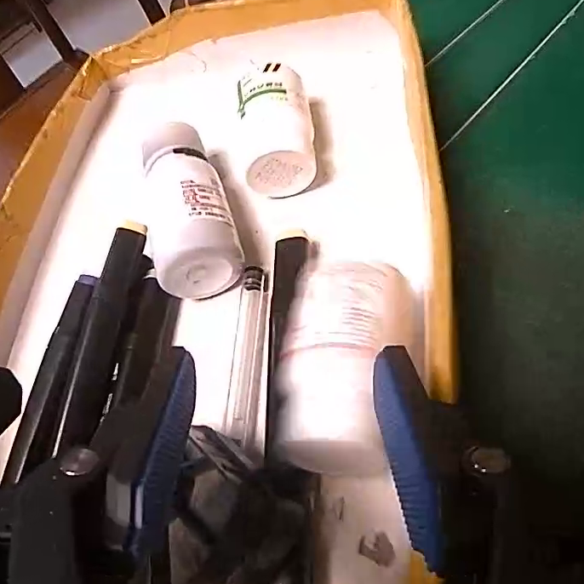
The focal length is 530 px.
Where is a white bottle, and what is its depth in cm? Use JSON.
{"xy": [195, 251], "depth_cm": 19.2}
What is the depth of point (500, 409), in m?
0.15
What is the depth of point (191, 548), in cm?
11.6
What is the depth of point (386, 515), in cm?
13.8
